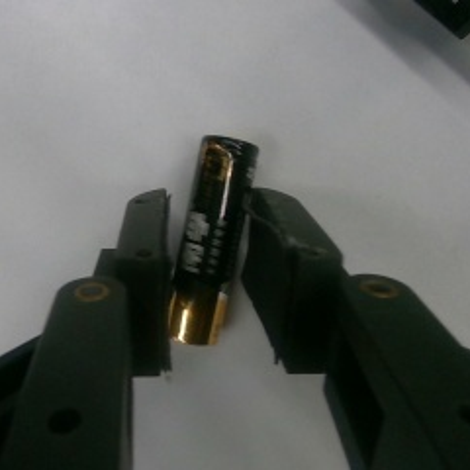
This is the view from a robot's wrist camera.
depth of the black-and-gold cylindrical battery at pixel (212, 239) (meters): 0.095
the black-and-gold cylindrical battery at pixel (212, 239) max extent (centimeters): 4.9
